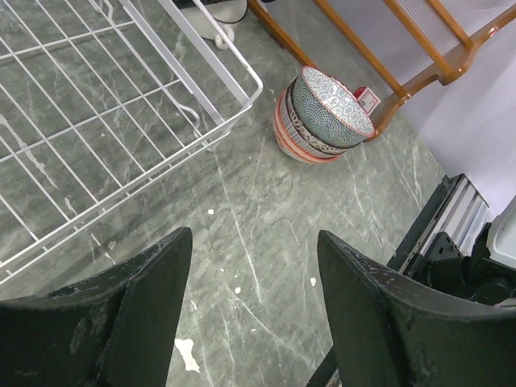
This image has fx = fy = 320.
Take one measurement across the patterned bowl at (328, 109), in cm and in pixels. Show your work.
Actual size: about 10.3 cm
Edge pixels: (301, 71), (354, 144)
Size in pixels = sqrt((354 - 301)^2 + (144 - 71)^2) = 90 px
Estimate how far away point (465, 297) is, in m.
0.436
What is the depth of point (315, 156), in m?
0.400
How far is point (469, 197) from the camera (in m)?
0.659
